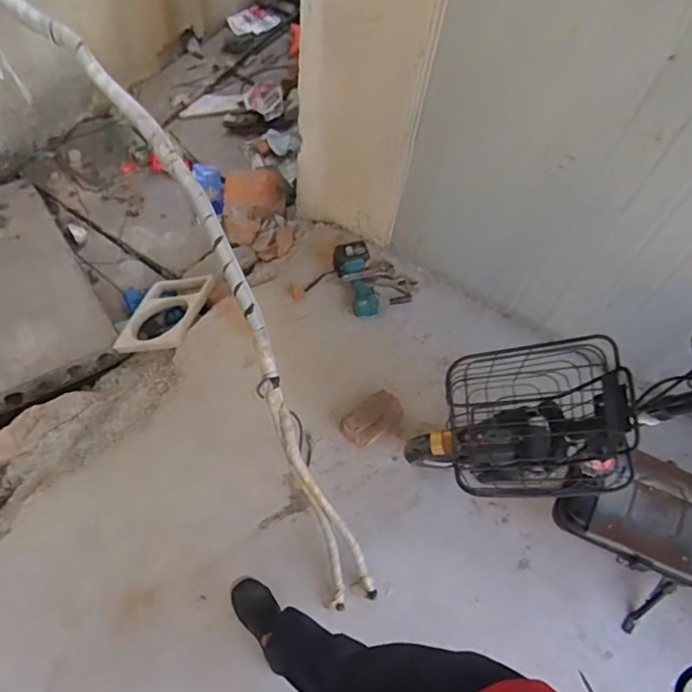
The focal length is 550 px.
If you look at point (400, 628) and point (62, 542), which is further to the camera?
point (62, 542)

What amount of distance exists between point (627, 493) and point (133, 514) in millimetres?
1310

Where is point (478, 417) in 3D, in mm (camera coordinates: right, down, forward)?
(289, 164, 1210)

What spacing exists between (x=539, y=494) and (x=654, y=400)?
0.32m

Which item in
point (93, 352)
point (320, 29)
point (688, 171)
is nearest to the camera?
point (688, 171)

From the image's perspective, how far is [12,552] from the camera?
1.45 metres

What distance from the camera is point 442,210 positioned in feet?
6.25

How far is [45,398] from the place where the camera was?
196.7 centimetres

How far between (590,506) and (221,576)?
975 millimetres

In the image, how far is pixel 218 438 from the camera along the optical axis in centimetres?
164.2

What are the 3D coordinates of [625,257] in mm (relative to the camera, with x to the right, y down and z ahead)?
(754, -225, 1566)

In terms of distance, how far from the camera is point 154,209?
8.247ft

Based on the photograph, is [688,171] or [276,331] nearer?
[688,171]

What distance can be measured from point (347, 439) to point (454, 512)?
0.38 m

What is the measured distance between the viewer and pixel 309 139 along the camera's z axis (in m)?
2.00

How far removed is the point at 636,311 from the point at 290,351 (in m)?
1.03

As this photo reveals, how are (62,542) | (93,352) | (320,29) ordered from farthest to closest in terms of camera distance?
(93,352)
(320,29)
(62,542)

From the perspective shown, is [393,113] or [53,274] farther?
[53,274]

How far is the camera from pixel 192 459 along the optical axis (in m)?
1.62

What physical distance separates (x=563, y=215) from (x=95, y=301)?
5.132 feet

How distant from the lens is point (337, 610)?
4.526ft

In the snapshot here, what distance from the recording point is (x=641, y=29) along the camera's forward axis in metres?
1.18

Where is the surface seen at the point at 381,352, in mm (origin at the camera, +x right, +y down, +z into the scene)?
(112, 32, 1790)
